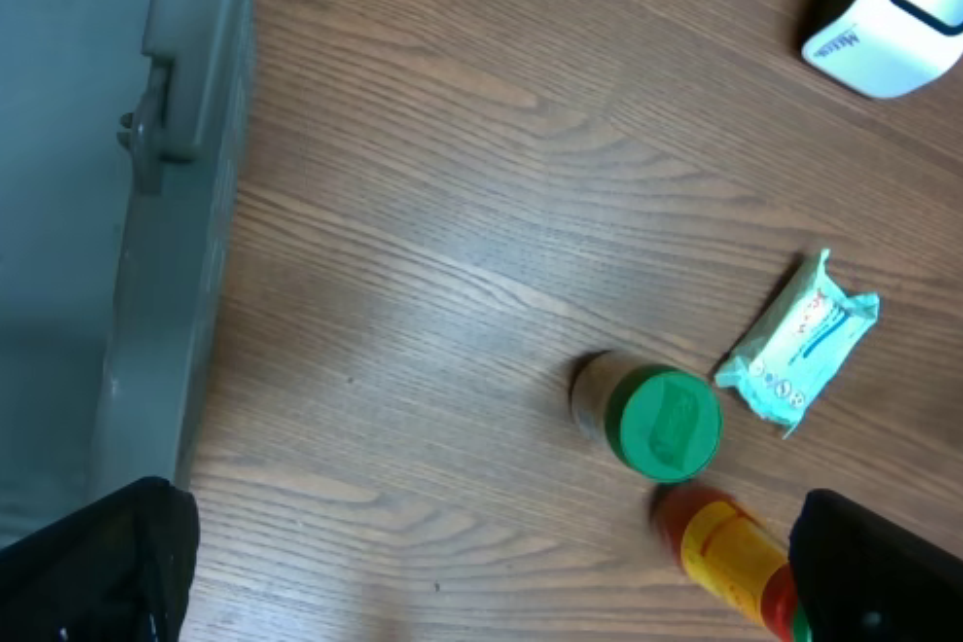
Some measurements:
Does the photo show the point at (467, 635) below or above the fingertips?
Below
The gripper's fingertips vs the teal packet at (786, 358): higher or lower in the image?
Lower
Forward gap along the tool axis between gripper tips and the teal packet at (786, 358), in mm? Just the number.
307
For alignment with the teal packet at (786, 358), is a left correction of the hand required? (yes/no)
No
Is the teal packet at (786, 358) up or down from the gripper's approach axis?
down
